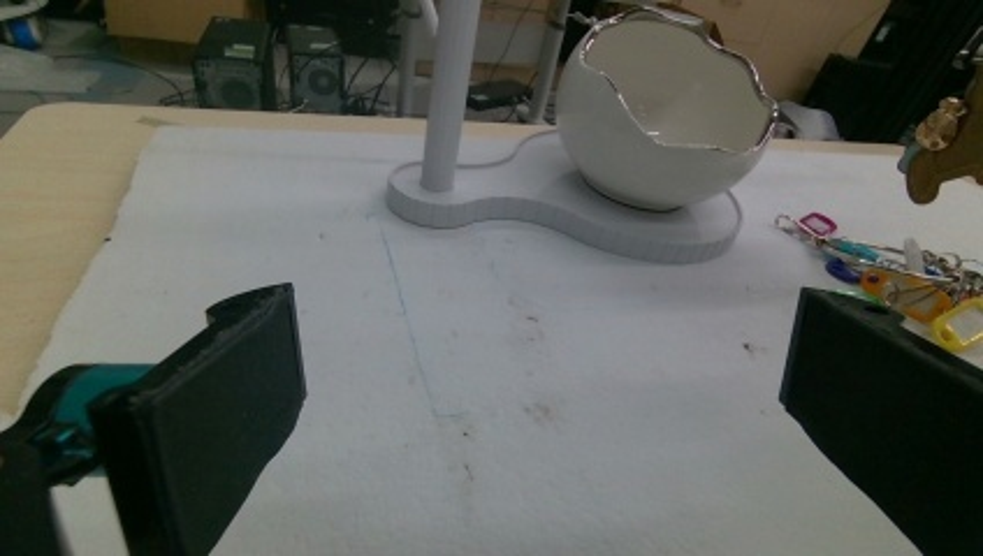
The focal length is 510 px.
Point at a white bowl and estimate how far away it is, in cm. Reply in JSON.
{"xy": [666, 112], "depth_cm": 36.8}
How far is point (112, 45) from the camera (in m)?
2.15
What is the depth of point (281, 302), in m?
0.08
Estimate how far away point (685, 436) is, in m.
0.21
